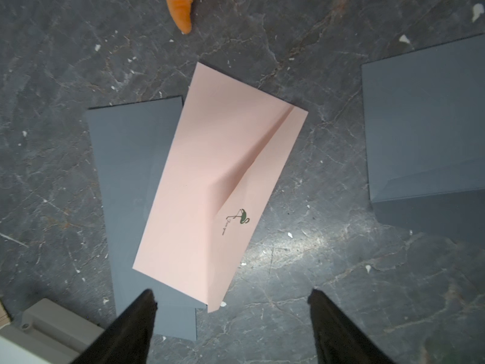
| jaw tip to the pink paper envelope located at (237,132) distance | 13.8 cm |
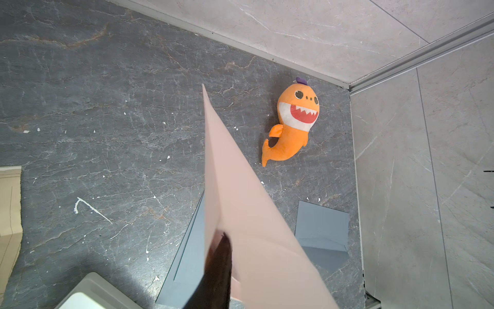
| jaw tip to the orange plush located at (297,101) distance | 39.8 cm |
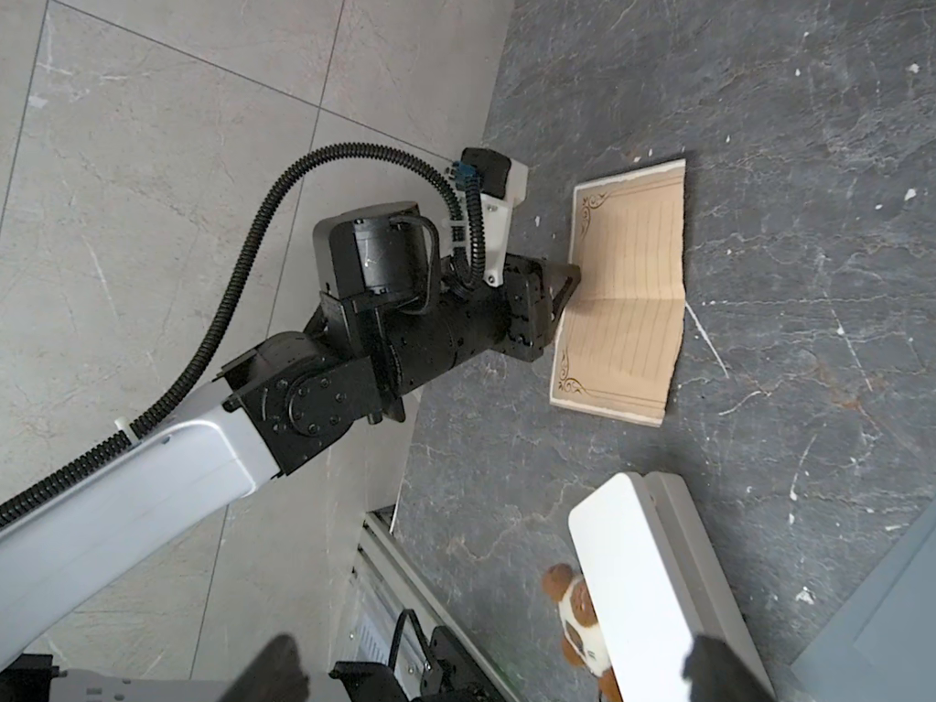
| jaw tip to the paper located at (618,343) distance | 40.9 cm |
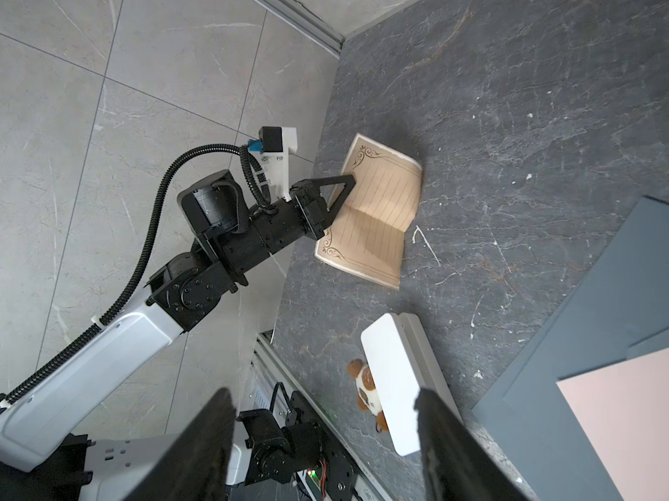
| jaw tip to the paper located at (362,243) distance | 35.3 cm |
